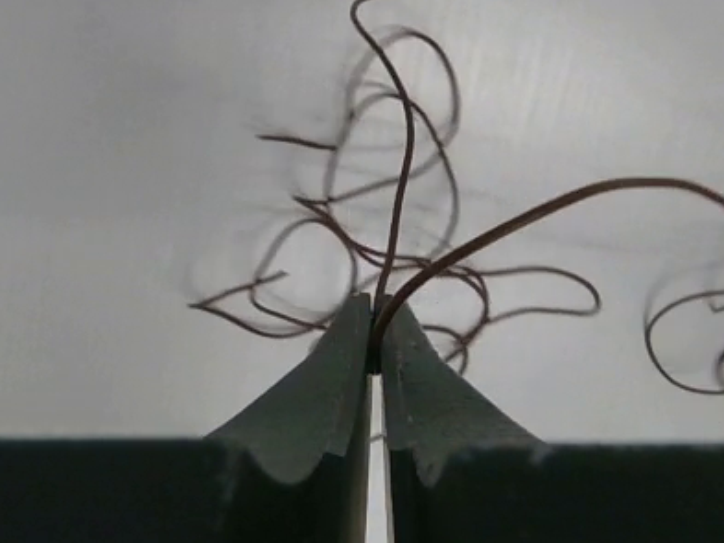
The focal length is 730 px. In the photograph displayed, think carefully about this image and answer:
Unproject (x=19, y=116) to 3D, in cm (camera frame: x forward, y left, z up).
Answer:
(24.5, 12.0, 5.3)

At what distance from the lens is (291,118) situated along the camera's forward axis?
0.256 metres

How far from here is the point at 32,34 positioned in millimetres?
235

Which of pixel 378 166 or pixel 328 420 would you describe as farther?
pixel 378 166

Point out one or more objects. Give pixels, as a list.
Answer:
- dark brown cable [409, 138]

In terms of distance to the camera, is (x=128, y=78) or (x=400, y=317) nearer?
(x=400, y=317)

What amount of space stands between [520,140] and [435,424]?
206mm

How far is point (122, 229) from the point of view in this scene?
26.6 centimetres

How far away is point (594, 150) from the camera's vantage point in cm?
27.5

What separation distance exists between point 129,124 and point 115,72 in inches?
0.72

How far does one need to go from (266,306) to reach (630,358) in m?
0.162

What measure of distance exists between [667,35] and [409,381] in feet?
0.725

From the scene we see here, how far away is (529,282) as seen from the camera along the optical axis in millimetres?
296

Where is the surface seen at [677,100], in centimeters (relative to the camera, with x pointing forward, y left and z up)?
(27.1, -12.0, 6.5)

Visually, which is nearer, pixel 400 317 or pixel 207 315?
pixel 400 317

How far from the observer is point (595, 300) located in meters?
0.303

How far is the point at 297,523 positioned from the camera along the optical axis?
4.6 cm

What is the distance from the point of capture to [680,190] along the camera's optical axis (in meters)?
0.287
